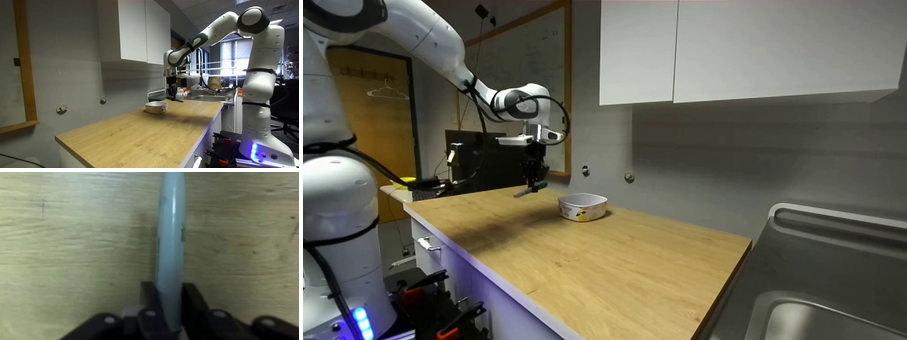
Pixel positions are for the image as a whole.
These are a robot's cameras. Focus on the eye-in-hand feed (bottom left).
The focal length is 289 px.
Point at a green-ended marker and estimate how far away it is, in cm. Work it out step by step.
Position in the image: (171, 243)
Edge pixels: (157, 249), (183, 250)
Span in the image = sqrt((183 - 157)^2 + (250 - 249)^2) = 26 px
Real span ≈ 1.4 cm
Depth = focal length * real span / span in the image = 289 * 1.4 / 26 = 15.6 cm
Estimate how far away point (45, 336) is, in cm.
30.6
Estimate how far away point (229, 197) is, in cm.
26.8
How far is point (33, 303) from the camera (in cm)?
29.7
